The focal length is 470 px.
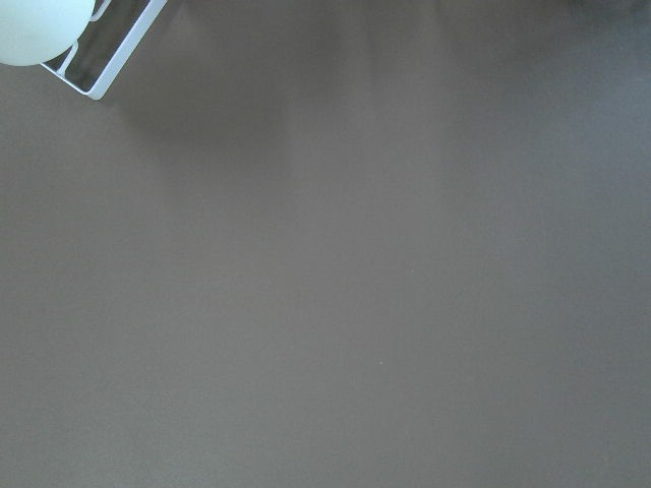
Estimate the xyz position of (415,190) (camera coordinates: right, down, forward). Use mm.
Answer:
(60, -38, 316)

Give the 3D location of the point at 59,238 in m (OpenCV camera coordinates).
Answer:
(-0.182, -0.006, 0.323)

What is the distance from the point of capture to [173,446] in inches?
12.84

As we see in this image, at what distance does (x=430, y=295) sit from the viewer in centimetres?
31.8

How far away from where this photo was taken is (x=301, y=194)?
1.043ft

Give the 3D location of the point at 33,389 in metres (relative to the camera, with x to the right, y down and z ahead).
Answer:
(-0.203, 0.099, 0.327)

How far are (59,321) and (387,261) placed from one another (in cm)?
22.8

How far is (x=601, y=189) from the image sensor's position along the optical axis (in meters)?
0.313

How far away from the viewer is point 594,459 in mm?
319

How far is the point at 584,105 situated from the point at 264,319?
0.256 m

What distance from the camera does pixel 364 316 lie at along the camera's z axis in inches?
12.59

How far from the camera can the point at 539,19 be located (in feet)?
1.017

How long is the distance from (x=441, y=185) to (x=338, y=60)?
0.108 meters

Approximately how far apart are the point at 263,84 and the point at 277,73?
11 millimetres

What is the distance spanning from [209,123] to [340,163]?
0.302 feet

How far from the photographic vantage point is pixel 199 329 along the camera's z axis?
0.323m

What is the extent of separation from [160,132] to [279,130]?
0.264 ft

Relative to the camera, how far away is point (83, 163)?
321 mm
